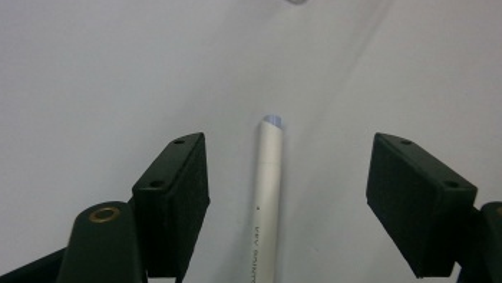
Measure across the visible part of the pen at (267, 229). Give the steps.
Actual span ~ 1.3 cm
Endpoints: (253, 228), (278, 230)
Span in the image = sqrt((278 - 253)**2 + (230 - 228)**2) = 25 px
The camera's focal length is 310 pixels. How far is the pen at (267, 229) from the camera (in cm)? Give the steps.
Distance from the camera = focal length * actual span / span in the image = 310 * 1.3 / 25 = 16.1 cm
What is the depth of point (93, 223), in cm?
6.9
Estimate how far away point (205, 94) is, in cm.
19.0
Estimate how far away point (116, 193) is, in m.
0.176
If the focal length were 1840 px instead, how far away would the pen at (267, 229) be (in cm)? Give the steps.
Distance from the camera = focal length * actual span / span in the image = 1840 * 1.3 / 25 = 95.7 cm
